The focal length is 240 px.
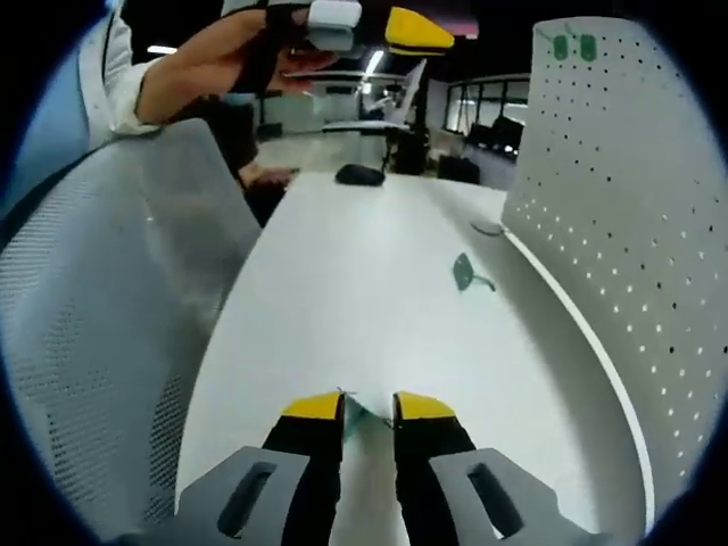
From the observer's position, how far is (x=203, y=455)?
0.283ft

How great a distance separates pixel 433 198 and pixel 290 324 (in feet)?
1.171

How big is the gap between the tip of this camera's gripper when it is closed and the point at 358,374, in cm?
2.6

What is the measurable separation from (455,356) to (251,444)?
0.482 feet

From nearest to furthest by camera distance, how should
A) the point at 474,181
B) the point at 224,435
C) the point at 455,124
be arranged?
the point at 224,435, the point at 474,181, the point at 455,124

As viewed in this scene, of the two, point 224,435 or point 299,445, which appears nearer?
point 299,445

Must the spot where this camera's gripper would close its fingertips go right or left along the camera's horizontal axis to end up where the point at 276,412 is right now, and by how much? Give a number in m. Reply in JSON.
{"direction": "left", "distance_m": 0.066}

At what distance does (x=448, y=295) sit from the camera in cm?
21.3

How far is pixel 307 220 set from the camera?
31.0cm

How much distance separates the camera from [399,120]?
26.04 inches

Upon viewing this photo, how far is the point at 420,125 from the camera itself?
2.376ft

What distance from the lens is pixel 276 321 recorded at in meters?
0.175

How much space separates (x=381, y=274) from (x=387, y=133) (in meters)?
0.613

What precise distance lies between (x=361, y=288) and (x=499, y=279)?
0.154 metres

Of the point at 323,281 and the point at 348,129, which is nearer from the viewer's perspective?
the point at 323,281

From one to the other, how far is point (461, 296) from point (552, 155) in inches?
8.87

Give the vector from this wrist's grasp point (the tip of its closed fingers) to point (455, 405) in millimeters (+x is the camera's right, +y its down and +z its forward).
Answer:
(44, 23, 4)

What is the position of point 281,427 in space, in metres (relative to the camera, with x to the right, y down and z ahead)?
(-0.032, 0.054, 0.073)

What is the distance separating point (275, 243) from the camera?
0.259 m

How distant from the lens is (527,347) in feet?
0.549

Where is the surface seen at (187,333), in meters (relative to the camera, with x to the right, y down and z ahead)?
(-0.146, 0.042, 0.150)

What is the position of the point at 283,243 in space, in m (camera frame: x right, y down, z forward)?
(-0.096, -0.043, 0.260)

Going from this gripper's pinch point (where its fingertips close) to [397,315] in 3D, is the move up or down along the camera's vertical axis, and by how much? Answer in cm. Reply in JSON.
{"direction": "up", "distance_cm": 2.8}

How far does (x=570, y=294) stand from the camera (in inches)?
8.05

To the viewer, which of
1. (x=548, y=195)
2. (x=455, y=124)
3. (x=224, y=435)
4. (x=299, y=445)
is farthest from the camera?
(x=455, y=124)

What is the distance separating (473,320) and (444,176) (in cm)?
261.2

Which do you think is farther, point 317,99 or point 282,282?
point 317,99
